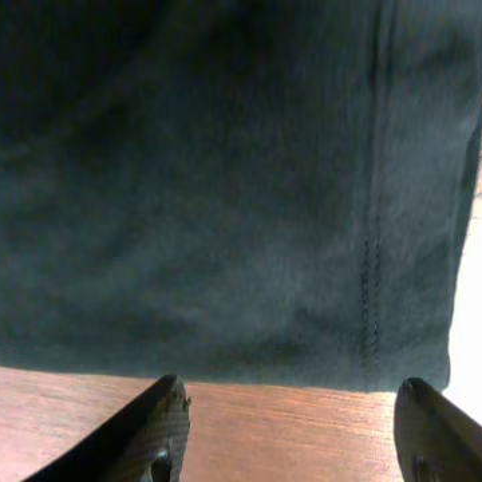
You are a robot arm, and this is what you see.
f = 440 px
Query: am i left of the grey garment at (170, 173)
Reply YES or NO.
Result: NO
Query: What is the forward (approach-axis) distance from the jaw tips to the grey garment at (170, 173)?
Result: 0.055 meters ahead.
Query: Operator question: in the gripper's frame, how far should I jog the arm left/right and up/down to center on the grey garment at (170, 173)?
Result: It's 0.036 meters left and 0.035 meters up in the gripper's frame.
